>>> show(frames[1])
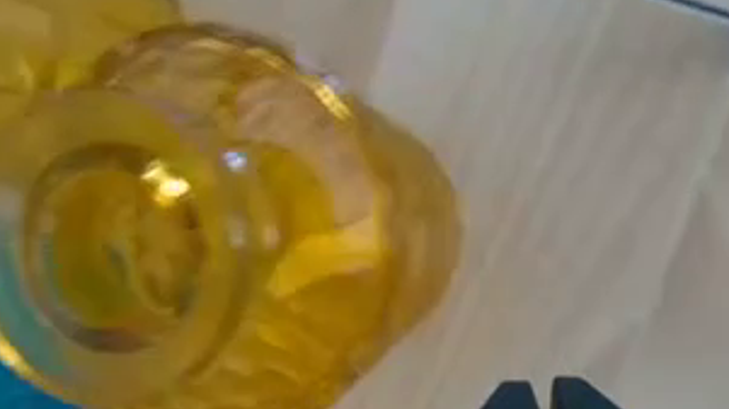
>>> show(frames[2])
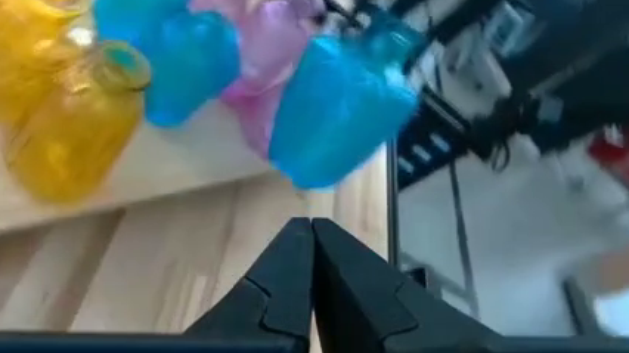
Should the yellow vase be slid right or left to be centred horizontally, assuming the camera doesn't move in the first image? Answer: right
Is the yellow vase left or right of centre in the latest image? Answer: left
